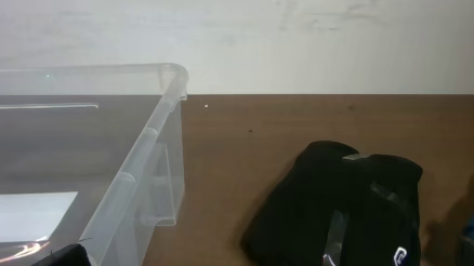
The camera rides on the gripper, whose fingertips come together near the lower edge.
What is the distance that the fingertips are from the black garment seen at (340, 183)?
[a] 50.7 centimeters [b] 23.2 centimeters
b
Are my finger tips less than 75 centimeters off from the container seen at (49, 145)?
[a] No [b] Yes
b
